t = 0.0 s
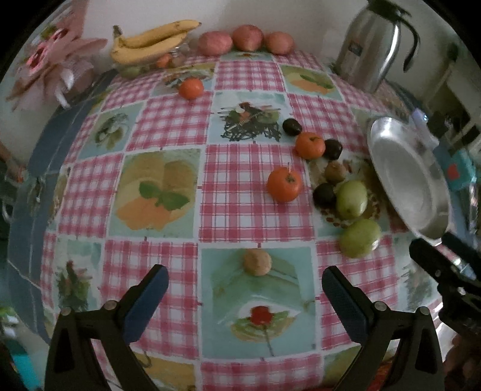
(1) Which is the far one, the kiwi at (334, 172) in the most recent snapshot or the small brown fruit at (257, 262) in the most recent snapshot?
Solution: The kiwi.
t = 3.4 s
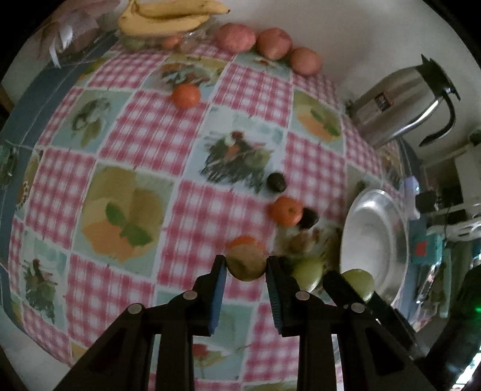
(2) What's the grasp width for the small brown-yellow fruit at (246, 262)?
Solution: ~1.0 inches.
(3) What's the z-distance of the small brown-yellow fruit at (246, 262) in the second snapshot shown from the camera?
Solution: ~4.3 inches.
